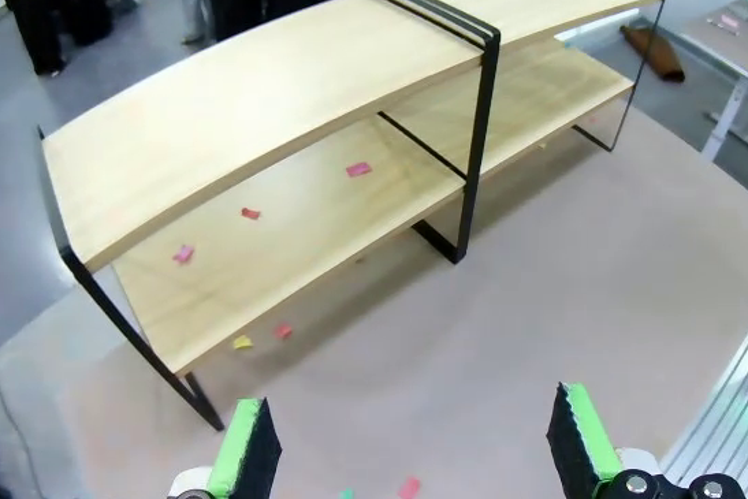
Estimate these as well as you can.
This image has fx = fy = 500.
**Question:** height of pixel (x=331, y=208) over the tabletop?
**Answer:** 16.2 centimeters

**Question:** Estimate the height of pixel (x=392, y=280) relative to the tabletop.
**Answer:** 0.0 centimeters

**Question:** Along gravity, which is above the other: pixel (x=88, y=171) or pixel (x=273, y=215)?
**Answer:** pixel (x=88, y=171)

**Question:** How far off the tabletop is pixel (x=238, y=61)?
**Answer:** 34.3 centimeters

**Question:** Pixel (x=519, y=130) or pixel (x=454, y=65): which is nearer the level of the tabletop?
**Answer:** pixel (x=519, y=130)

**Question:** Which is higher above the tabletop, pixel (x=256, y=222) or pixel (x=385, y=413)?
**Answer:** pixel (x=256, y=222)

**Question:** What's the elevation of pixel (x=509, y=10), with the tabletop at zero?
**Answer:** 34.2 centimeters

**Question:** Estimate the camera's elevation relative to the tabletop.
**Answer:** 58.1 centimeters

